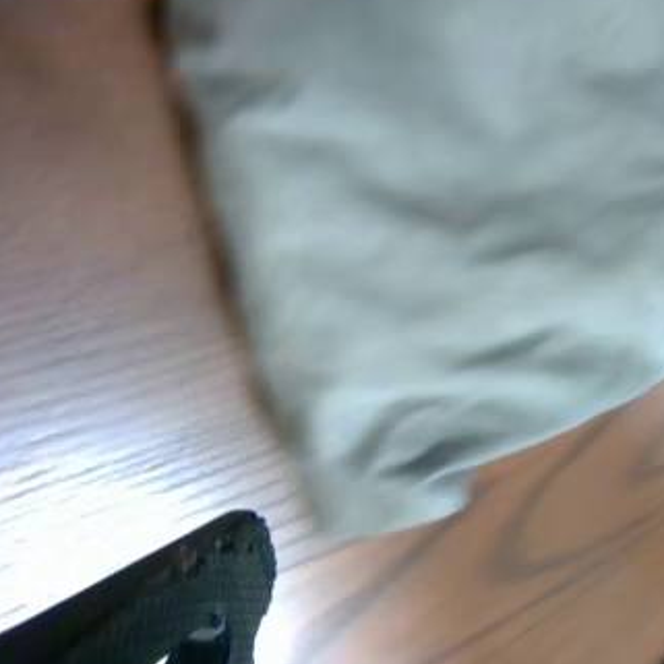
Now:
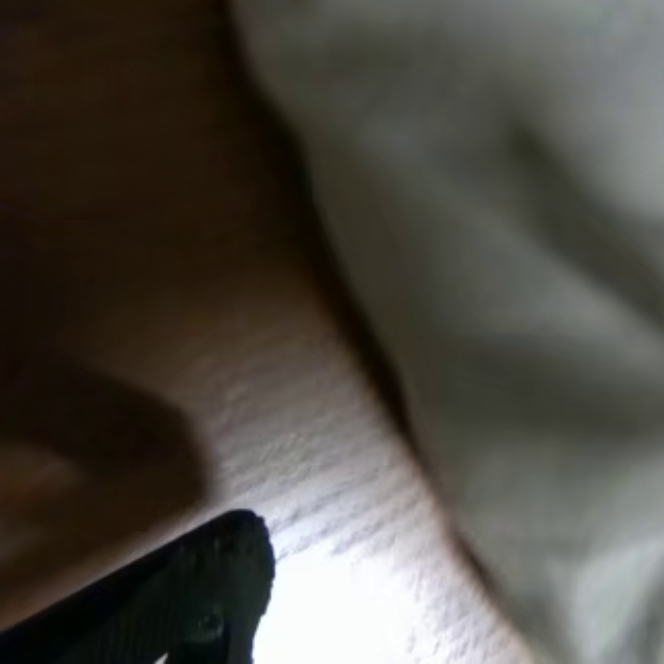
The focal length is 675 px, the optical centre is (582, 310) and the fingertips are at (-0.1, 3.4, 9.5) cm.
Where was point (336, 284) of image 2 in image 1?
[205, 200]
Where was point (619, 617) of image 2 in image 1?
[348, 436]
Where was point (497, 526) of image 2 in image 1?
[279, 360]
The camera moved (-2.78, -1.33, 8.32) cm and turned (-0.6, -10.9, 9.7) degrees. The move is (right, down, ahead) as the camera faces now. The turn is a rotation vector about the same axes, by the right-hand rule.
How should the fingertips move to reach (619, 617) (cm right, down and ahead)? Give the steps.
In image 1: (348, 436)
Lens distortion: small
Without the rotation = (348, 436) rotated by (0.6, 10.9, -9.7) degrees = (507, 449)
Parallax in y = 449 - 617 = -168 px
Pixels from centre = 449 - 310 = 139 px
Depth = (focal length * move down - pixels from centre * move ahead) / parallax = (675 * (-1.33) - 139 * 8.32) / (-168) = (-897.75 - 1156.48) / (-168) = -2054.23 / (-168) = 12.2 cm
Right of the camera = (x - centre x) * depth / focal length = (619 - 582) * 12.2 / 675 = 0.7 cm
Down from the camera = (y - centre y) * depth / focal length = (617 - 310) * 12.2 / 675 = 5.5 cm
Offset = (right, down, depth) - fingertips = (0.7, 5.5, 12.2) - (-0.1, 3.4, 9.5) = (0.8, 2.1, 2.7) cm
Is that point where the fingertips would close? no
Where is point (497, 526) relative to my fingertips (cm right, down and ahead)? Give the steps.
In image 1: (279, 360)
Lens distortion: small
Without the rotation = (279, 360) rotated by (0.6, 10.9, -9.7) degrees = (433, 387)
Parallax in y = 387 - 526 = -139 px
Pixels from centre = 387 - 310 = 77 px
Depth = (focal length * move down - pixels from centre * move ahead) / parallax = (675 * (-1.33) - 77 * 8.32) / (-139) = (-897.75 - 640.64) / (-139) = -1538.39 / (-139) = 11.1 cm
Right of the camera = (x - centre x) * depth / focal length = (497 - 582) * 11.1 / 675 = -1.4 cm
Down from the camera = (y - centre y) * depth / focal length = (526 - 310) * 11.1 / 675 = 3.6 cm
Offset = (right, down, depth) - fingertips = (-1.4, 3.6, 11.1) - (-0.1, 3.4, 9.5) = (-1.3, 0.2, 1.6) cm
Is that point where the fingertips would close? maybe
